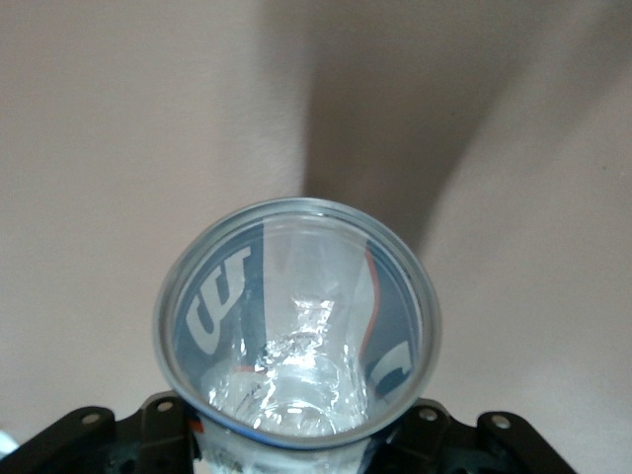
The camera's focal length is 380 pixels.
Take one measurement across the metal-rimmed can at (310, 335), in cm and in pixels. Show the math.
True span ≈ 8.8 cm
Edge pixels: (154, 335), (438, 335)
Span in pixels = 438 - 154 = 284 px
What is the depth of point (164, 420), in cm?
10.5
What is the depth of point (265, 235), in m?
0.143
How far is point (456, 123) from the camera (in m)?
0.165
